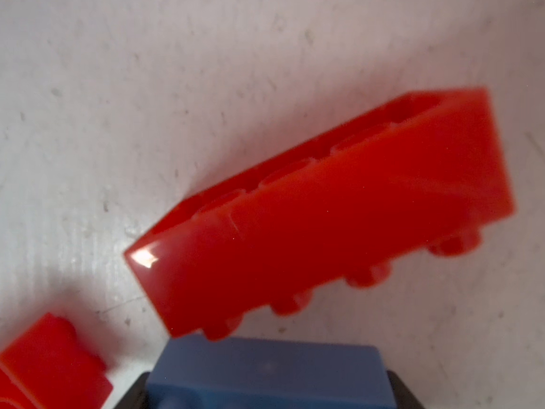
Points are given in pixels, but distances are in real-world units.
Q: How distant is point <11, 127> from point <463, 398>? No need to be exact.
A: About 6 inches.
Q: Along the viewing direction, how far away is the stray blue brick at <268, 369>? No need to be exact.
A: About 3 inches.
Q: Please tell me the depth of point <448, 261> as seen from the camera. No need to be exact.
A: About 3 inches.
